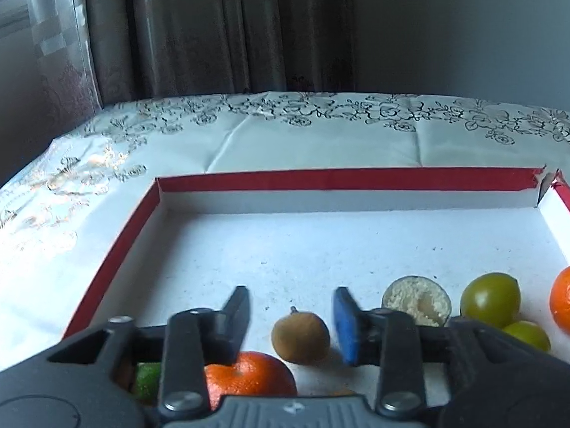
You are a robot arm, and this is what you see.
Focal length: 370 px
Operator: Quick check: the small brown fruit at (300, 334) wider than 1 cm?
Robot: Yep
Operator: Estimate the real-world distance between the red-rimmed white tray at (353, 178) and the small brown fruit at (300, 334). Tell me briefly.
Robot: They're about 13.5 cm apart.
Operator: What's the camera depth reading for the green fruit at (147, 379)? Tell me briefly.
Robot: It's roughly 14.4 cm from the lens.
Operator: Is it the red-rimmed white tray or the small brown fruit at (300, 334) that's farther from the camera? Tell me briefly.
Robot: The red-rimmed white tray is the farther one.
